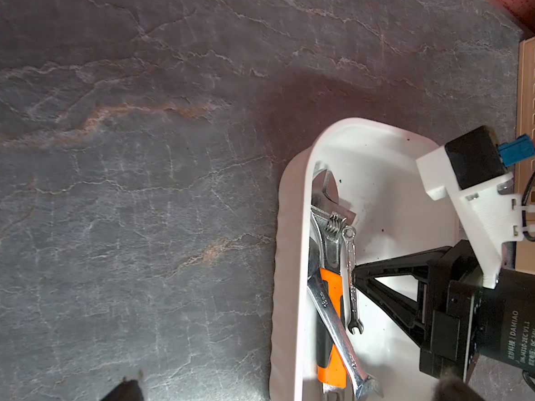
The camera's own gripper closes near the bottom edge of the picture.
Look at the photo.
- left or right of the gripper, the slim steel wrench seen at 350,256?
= right
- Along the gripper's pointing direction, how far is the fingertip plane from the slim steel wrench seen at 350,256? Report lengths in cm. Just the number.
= 18.0
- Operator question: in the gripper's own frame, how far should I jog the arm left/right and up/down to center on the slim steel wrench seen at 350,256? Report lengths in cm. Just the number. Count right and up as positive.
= 5.8, -7.0
